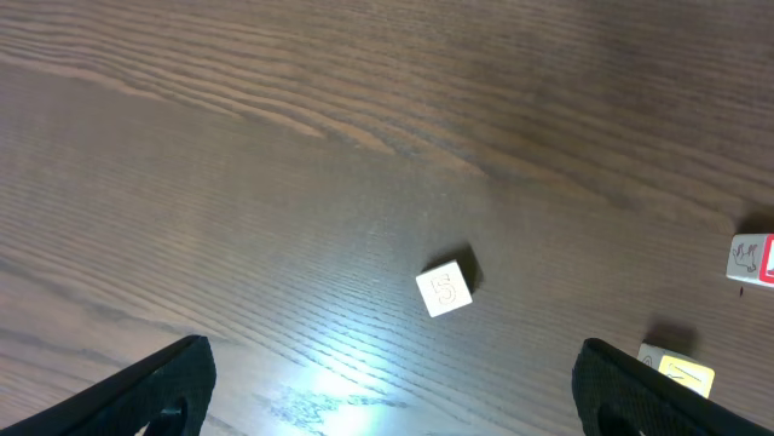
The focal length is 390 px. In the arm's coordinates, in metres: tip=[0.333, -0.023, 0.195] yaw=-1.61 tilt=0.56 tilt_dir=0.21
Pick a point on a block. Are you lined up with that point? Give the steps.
Block: pixel (444, 290)
Where the gripper would land: (427, 289)
Gap right in the image ≈ 0.012 m
Gap up in the image ≈ -0.001 m
Image right, in the arm's axes = (cos(yaw), sin(yaw)) = (cos(-1.61), sin(-1.61)) = (-0.039, -0.999)
Image up, in the arm's axes = (-sin(yaw), cos(yaw)) = (0.999, -0.039)
Move = gap right · image right + gap up · image up = 0.012 · (-0.039, -0.999) + (-0.001) · (0.999, -0.039) = (-0.001, -0.012) m
Goal = tip + move = (0.333, -0.023) + (-0.001, -0.012) = (0.332, -0.035) m
Distance to move = √((-0.001)² + (-0.012)²) = 0.012 m
Lined up (within 0.02 m)? 0.012 < 0.02, so yes
